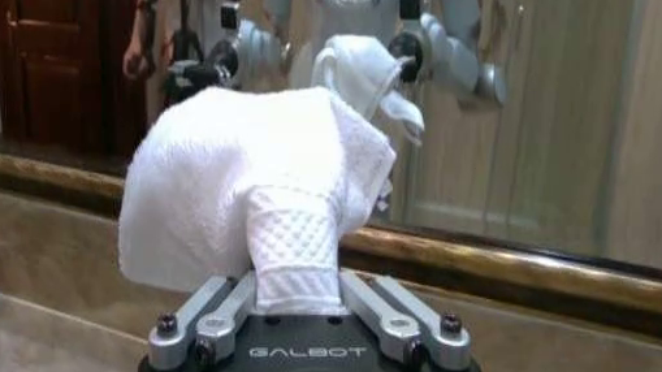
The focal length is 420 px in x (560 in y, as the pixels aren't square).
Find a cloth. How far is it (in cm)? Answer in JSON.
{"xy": [255, 187], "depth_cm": 17.9}
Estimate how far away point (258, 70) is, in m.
1.00
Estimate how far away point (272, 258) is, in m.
0.16
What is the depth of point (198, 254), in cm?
19.7
